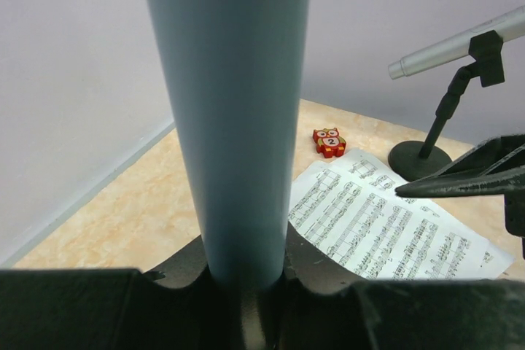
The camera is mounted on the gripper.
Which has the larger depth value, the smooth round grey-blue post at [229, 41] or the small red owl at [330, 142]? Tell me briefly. The small red owl.
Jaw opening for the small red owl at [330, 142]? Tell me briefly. Maybe 0.06 m.
